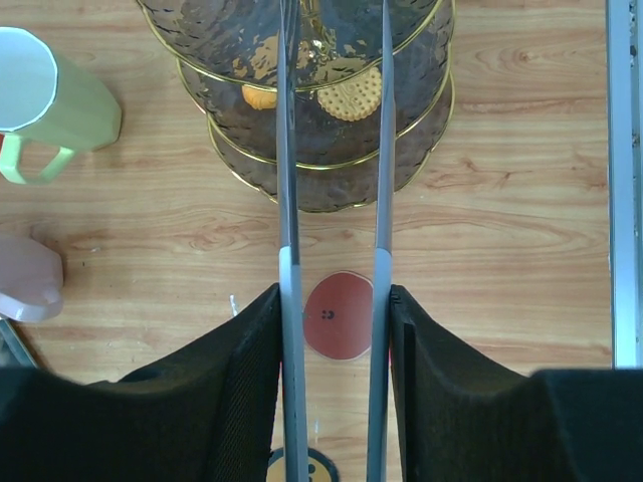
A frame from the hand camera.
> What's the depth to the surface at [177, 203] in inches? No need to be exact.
18in
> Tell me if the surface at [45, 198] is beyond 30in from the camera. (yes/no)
no
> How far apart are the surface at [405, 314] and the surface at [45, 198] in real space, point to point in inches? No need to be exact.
19in
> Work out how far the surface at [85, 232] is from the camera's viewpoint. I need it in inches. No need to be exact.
18in
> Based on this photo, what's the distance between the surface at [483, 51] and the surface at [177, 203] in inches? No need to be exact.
14in
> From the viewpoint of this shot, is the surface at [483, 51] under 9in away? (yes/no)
no
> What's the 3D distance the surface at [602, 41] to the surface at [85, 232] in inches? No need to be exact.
22in
